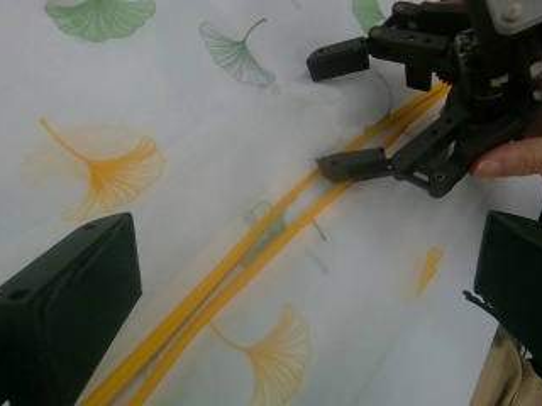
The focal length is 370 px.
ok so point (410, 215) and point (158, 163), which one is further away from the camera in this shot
point (410, 215)
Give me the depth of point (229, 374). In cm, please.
17 cm
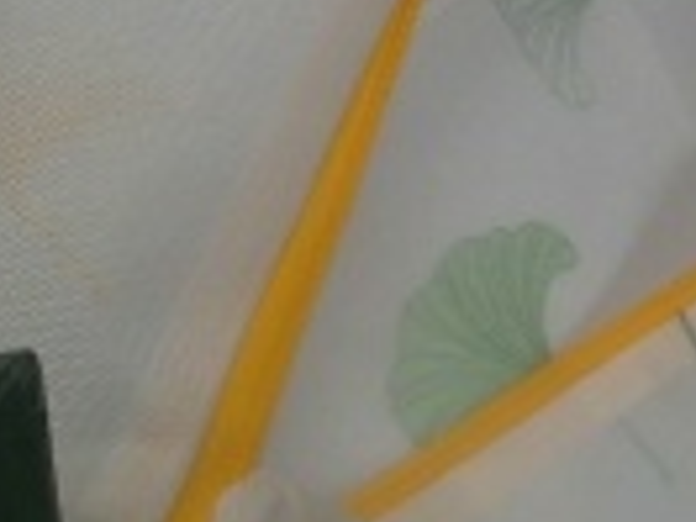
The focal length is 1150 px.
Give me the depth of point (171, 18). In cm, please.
21 cm
